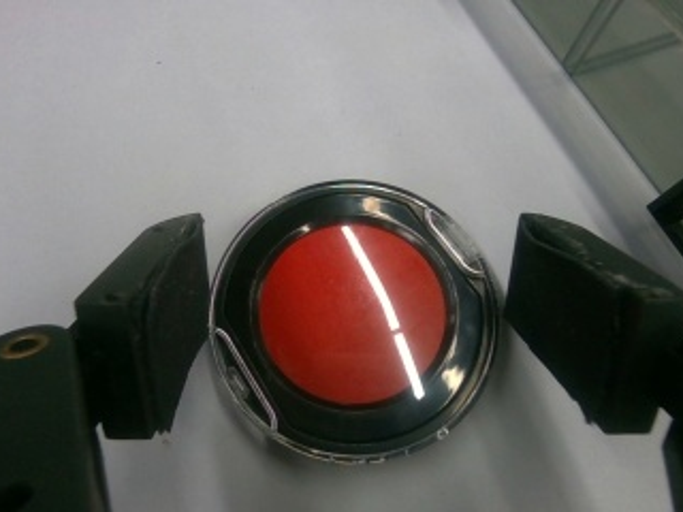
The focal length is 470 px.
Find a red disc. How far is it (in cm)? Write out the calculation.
Position in the image: (353, 304)
Endpoints: (259, 314), (445, 314)
Apparent size = 445 - 259 = 186 px
Actual size: about 3.6 cm
Depth = focal length * actual size / apparent size = 470 * 3.6 / 186 = 9.1 cm
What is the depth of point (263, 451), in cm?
9.5
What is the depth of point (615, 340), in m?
0.067
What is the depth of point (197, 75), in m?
0.133
